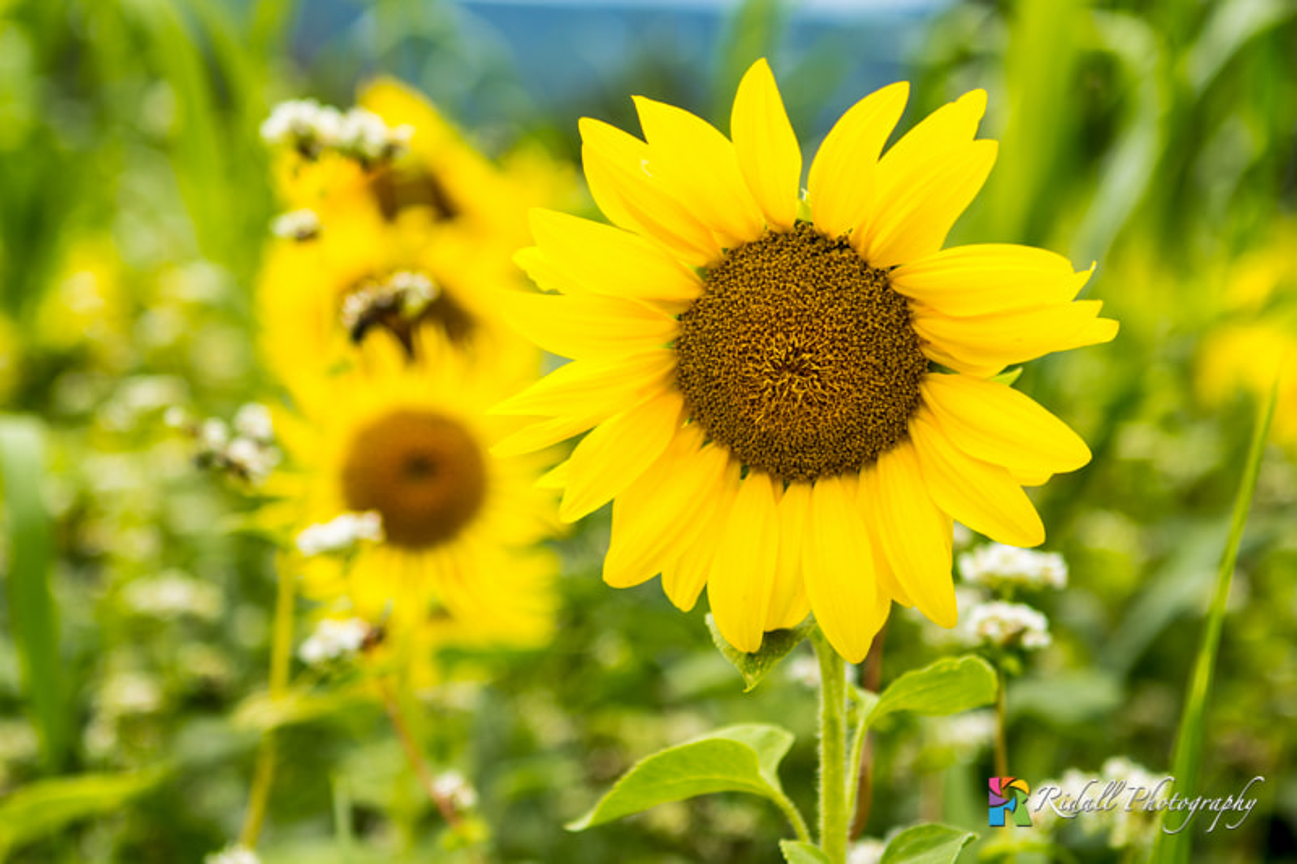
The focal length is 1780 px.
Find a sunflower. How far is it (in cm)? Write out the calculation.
Position in the image: (793, 362)
Edge pixels: (584, 162), (1036, 542)
Span in pixels = sqrt((1036 - 584)^2 + (542 - 162)^2) = 591 px
True span: about 15.3 cm
Depth = focal length * true span / span in pixels = 1780 * 15.3 / 591 = 46.1 cm
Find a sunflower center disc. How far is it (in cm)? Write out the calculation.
Position in the image: (800, 357)
Edge pixels: (725, 260), (874, 457)
Span in pixels = sqrt((874 - 725)^2 + (457 - 260)^2) = 247 px
True span: about 6.5 cm
Depth = focal length * true span / span in pixels = 1780 * 6.5 / 247 = 46.8 cm
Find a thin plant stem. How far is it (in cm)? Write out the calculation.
Position in the image: (278, 692)
Edge pixels: (252, 848), (284, 563)
Span in pixels = sqrt((284 - 252)^2 + (848 - 563)^2) = 287 px
True span: about 10.5 cm
Depth = focal length * true span / span in pixels = 1780 * 10.5 / 287 = 65.1 cm
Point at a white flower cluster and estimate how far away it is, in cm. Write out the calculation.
Position in the image: (334, 132)
Edge pixels: (261, 124), (409, 143)
Span in pixels = sqrt((409 - 261)^2 + (143 - 124)^2) = 149 px
True span: about 5.4 cm
Depth = focal length * true span / span in pixels = 1780 * 5.4 / 149 = 64.5 cm
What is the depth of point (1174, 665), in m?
0.882
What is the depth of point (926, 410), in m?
0.468
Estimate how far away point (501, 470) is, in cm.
80.7
